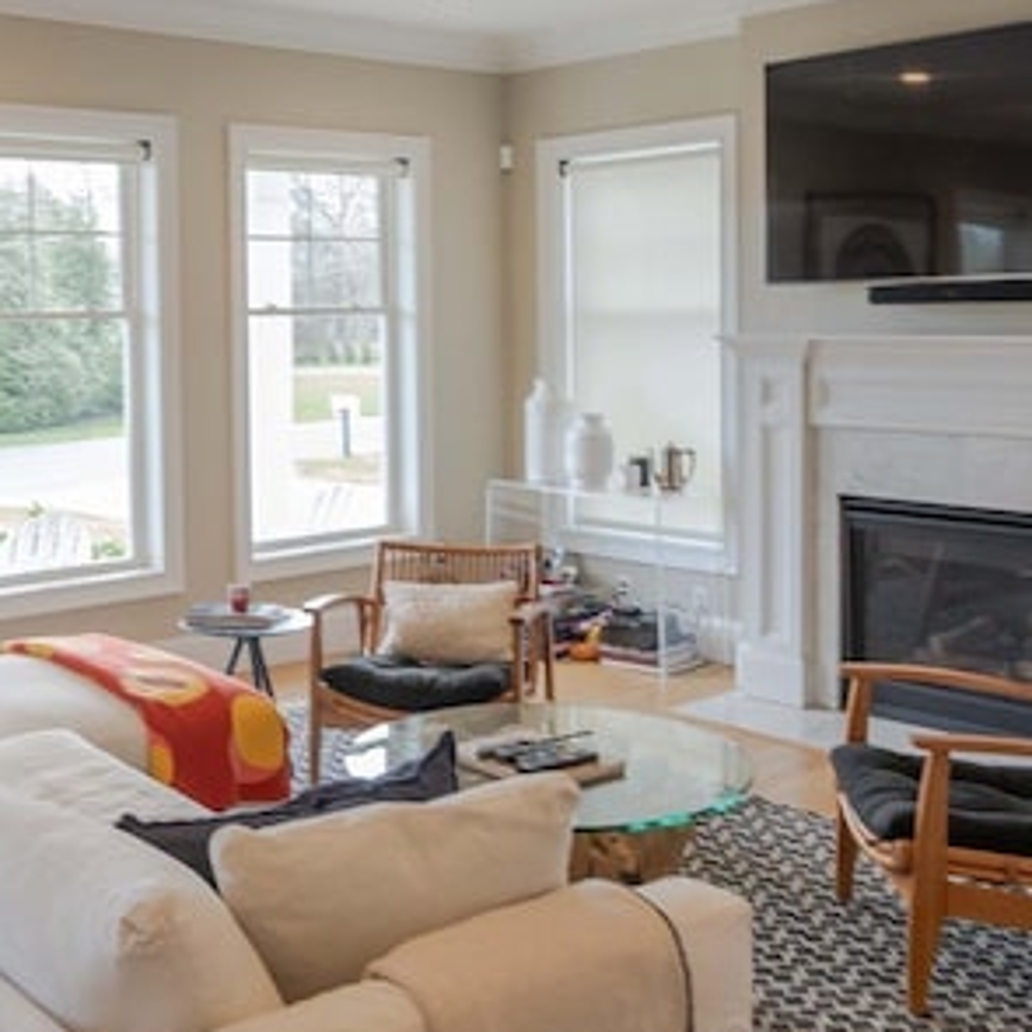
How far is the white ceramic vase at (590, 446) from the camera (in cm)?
593.0
